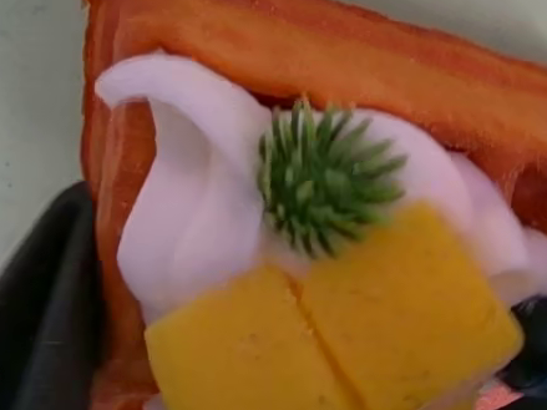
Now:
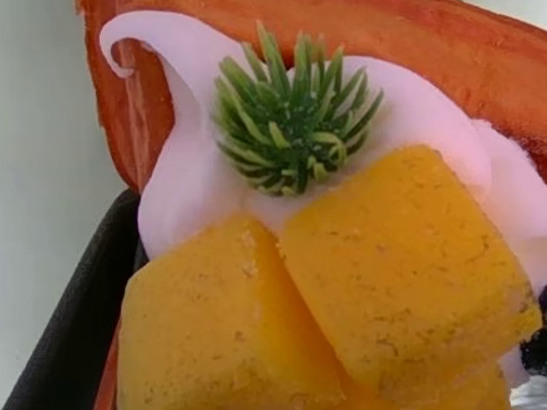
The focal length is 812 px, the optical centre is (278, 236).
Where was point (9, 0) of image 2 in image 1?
out of view
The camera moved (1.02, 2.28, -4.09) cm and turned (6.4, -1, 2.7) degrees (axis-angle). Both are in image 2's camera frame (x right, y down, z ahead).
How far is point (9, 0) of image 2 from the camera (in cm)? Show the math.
Same point in image 1: out of view, so can't triangulate
Depth by eye ~ 16.2 cm
